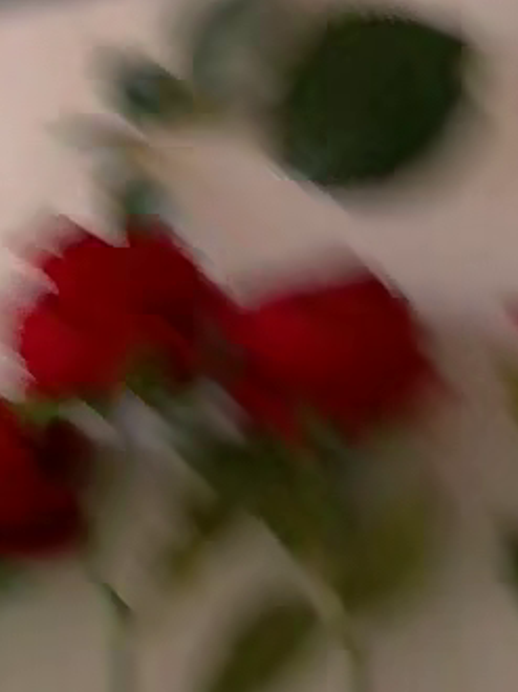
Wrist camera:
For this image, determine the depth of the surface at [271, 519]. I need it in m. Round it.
Approx. 0.32 m

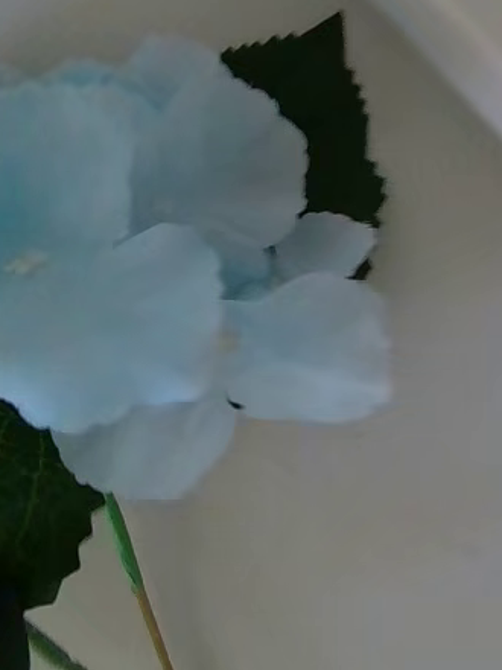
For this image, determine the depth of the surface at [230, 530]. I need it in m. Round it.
Approx. 0.18 m

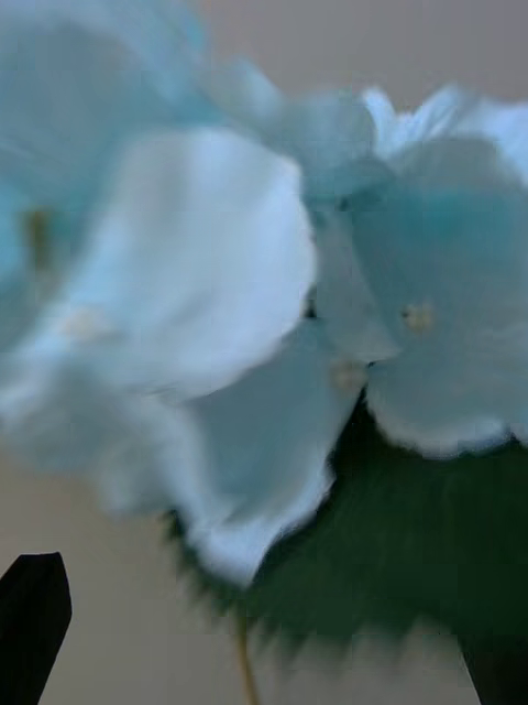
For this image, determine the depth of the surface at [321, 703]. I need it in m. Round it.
Approx. 0.17 m

